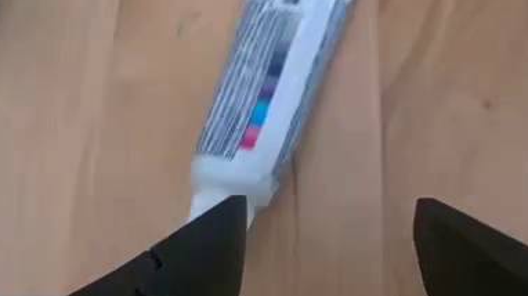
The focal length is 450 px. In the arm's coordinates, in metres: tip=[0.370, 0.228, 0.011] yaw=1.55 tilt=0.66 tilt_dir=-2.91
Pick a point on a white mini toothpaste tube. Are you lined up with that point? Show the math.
White mini toothpaste tube: at (272, 79)
Where the gripper would land if lowered vertically: (349, 221)
Error right in the image ~ -0.020 m
Error up in the image ~ 0.040 m
Image right, in the arm's axes = (cos(yaw), sin(yaw)) = (cos(1.55), sin(1.55)) = (0.021, 1.000)
Image up, in the arm's axes = (-sin(yaw), cos(yaw)) = (-1.000, 0.021)
Move = error right * image right + error up * image up = -0.020 * (0.021, 1.000) + 0.040 * (-1.000, 0.021) = (-0.040, -0.019) m
New position = tip + move = (0.370, 0.228) + (-0.040, -0.019) = (0.330, 0.209) m
Distance to move = sqrt((-0.040)**2 + (-0.019)**2) = 0.044 m
Lined up (within 0.02 m)? 0.044 >= 0.02, so no
